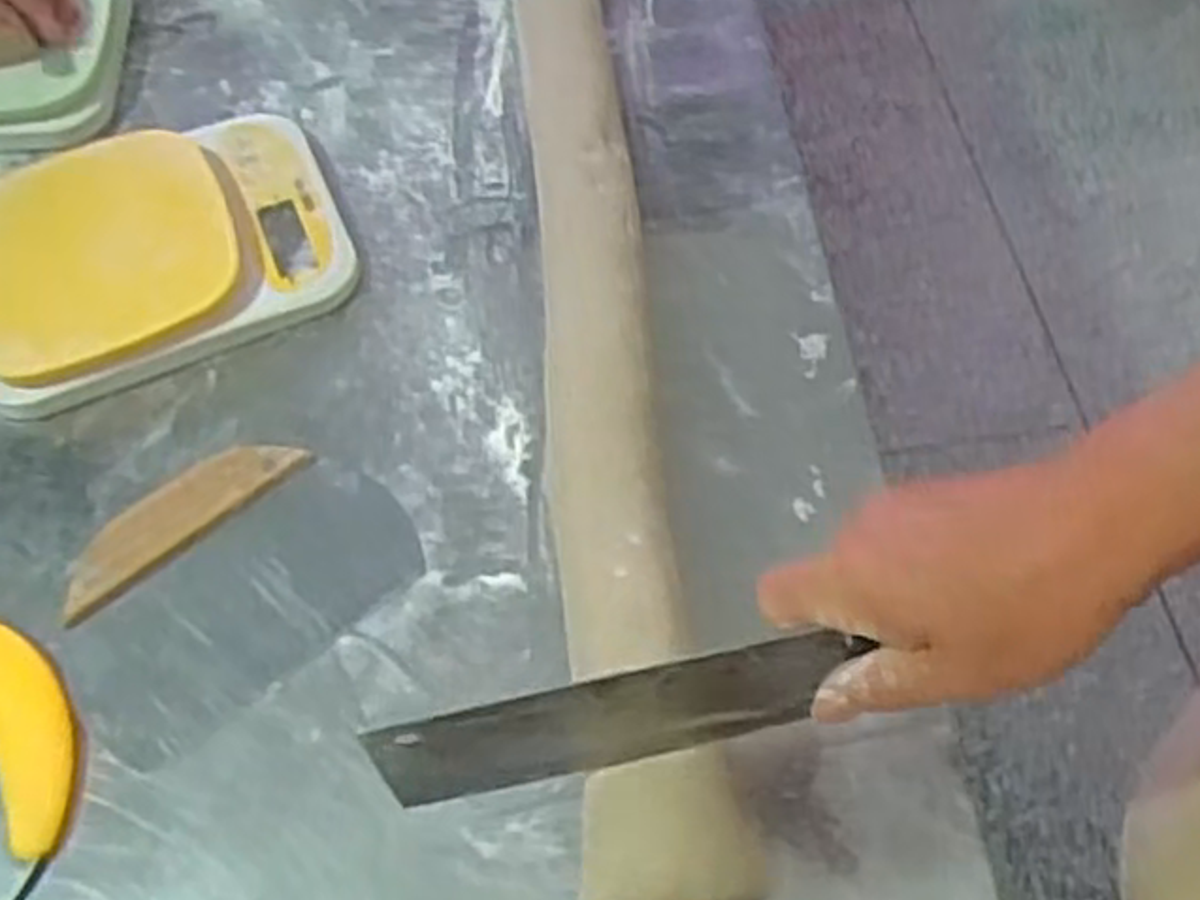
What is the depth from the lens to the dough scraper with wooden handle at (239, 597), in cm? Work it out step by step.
Edge pixels: (85, 727), (401, 505)
True size across the line of sight ≈ 17.8 cm
Size in pixels = √((401 − 85)² + (727 − 505)²) = 386 px
Focal length ≈ 1280 px
Depth = focal length × true size / size in pixels = 1280 × 17.8 / 386 = 59.0 cm
